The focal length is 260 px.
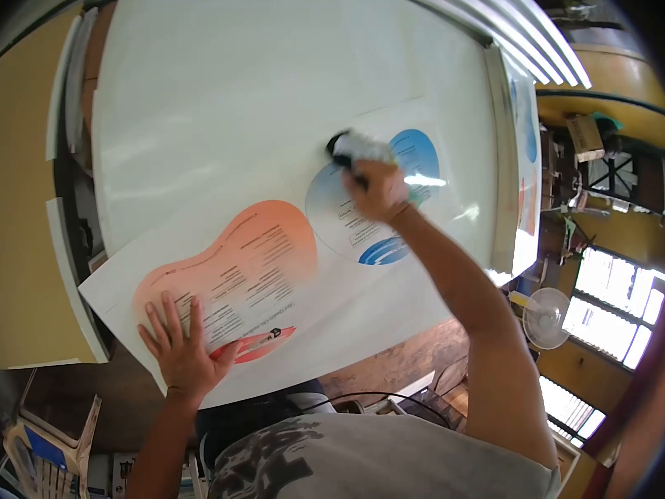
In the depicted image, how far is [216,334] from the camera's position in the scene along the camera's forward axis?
1.141 ft

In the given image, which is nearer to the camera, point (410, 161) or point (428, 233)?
point (428, 233)

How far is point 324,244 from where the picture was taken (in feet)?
1.311

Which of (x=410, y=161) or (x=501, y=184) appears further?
(x=501, y=184)

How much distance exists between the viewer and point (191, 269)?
310mm

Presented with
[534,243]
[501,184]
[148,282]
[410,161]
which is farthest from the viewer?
[534,243]

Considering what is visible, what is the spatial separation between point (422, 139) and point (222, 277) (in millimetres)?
434

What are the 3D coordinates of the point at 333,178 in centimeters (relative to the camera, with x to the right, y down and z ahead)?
(0.3, -10.8, 38.1)

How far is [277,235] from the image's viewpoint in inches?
14.21

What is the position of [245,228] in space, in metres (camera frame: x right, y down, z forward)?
(-0.118, -0.030, 0.335)

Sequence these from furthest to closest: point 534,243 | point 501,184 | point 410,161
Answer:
point 534,243 → point 501,184 → point 410,161

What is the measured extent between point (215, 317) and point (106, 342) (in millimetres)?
305

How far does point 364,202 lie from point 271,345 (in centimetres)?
27.4

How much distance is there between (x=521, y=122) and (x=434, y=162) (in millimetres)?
416

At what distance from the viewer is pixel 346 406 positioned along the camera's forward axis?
5.250 feet

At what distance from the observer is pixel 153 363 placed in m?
0.292

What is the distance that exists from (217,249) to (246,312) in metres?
0.109

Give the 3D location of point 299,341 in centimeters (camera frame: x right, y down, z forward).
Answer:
(-5.7, 15.9, 41.8)

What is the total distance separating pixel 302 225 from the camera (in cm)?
37.6

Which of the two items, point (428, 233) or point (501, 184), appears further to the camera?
point (501, 184)

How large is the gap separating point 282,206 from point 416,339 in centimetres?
171.7

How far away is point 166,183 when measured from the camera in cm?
26.3

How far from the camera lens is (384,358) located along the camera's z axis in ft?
5.509
